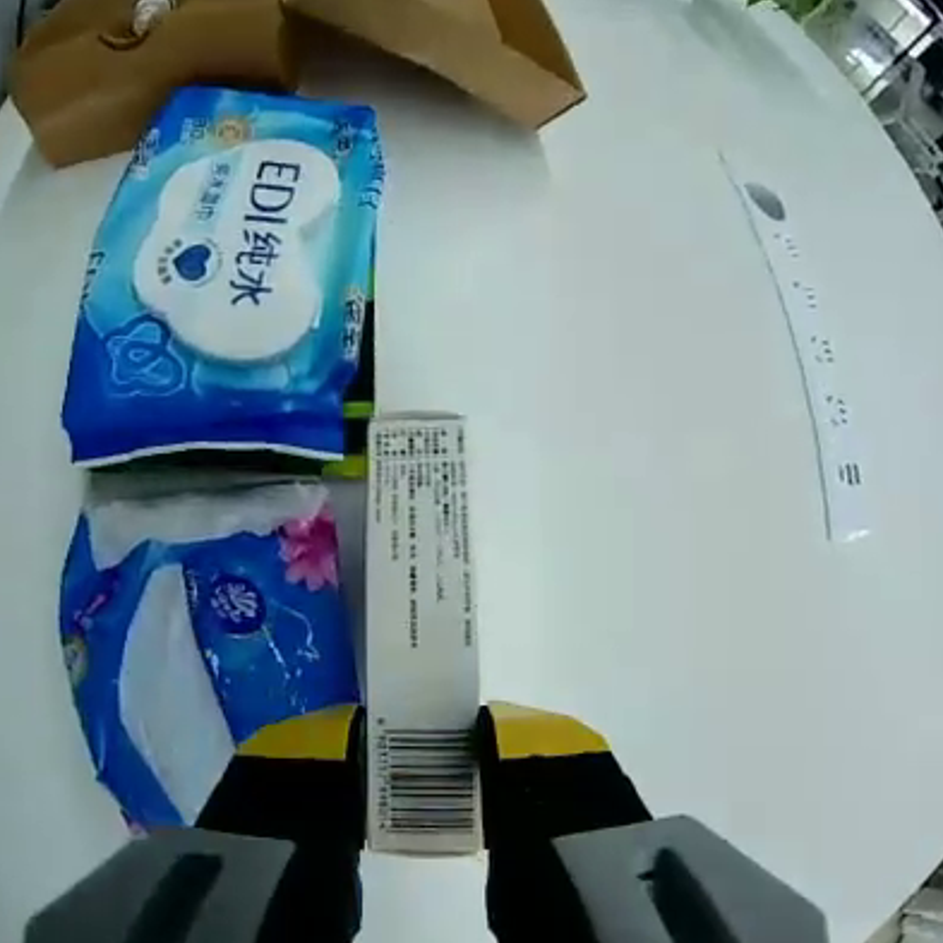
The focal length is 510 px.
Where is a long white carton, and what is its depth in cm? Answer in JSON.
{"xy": [421, 615], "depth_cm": 12.0}
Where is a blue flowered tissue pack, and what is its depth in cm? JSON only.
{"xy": [193, 639], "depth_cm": 12.5}
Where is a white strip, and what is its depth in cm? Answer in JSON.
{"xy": [807, 327], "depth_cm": 25.1}
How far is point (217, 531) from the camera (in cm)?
14.3
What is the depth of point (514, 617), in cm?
19.4
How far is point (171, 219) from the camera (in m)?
0.159
